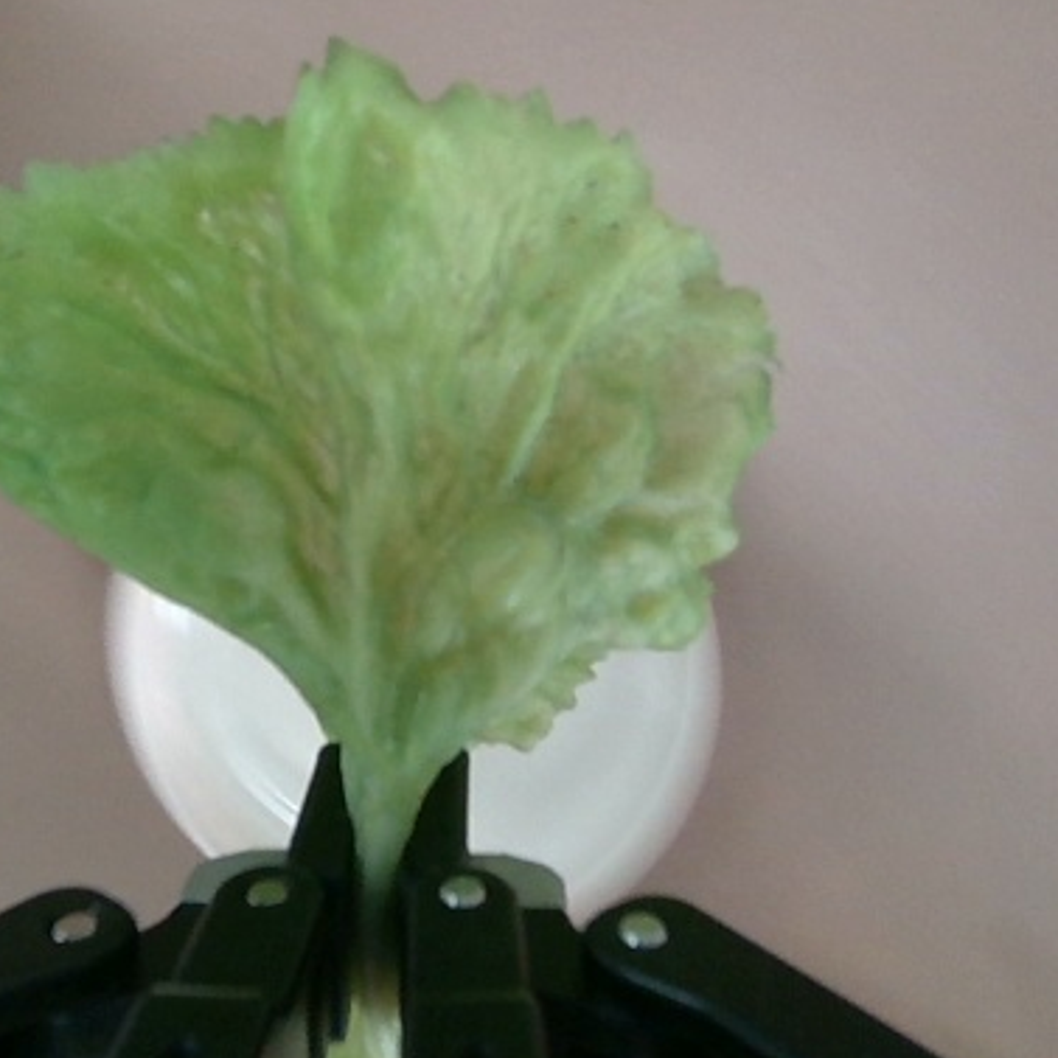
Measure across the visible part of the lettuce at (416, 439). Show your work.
Physical size ≈ 9.0 cm
Endpoints: (170, 143), (599, 659)
Size in pixels = sqrt((599 - 170)^2 + (659 - 143)^2) = 671 px
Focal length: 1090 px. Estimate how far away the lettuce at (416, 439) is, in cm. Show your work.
Distance = focal length * physical size / size in pixels = 1090 * 9.0 / 671 = 14.6 cm
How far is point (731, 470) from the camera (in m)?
0.148
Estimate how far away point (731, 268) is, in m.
0.360
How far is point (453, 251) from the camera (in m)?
0.144
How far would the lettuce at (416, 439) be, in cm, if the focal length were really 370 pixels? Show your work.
Distance = focal length * physical size / size in pixels = 370 * 9.0 / 671 = 5.0 cm
